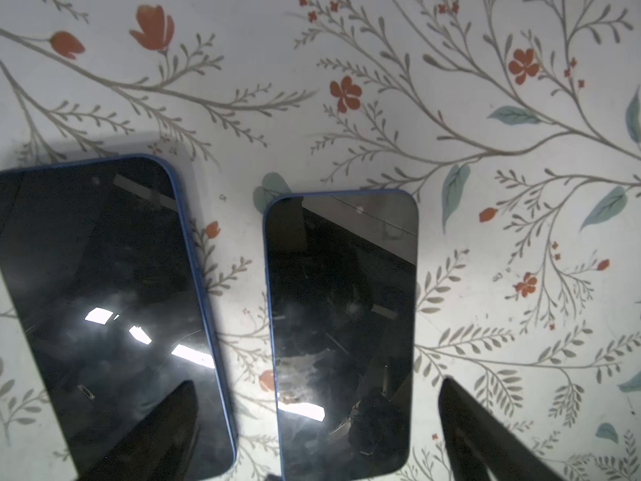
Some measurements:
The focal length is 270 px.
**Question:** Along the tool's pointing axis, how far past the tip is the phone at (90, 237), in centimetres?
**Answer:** About 3.5 centimetres.

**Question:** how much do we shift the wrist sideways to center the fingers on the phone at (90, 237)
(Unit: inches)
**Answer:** 3.6 inches to the left.

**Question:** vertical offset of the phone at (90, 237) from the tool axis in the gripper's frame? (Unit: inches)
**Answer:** 1.6 inches up.

